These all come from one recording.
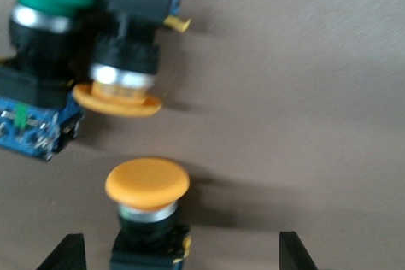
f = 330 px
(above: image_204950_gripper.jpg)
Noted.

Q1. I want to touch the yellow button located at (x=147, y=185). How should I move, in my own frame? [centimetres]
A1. Left 1.6 cm, up 3.0 cm, back 0.6 cm.

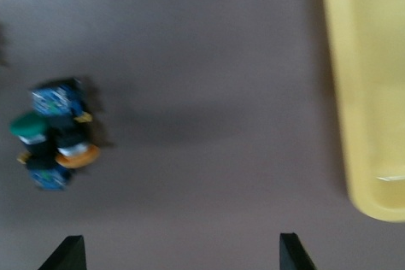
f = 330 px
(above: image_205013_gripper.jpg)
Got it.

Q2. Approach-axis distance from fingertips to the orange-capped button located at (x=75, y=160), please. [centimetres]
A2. ~15.0 cm.

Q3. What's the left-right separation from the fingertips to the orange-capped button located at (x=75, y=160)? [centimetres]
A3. Left 11.0 cm.

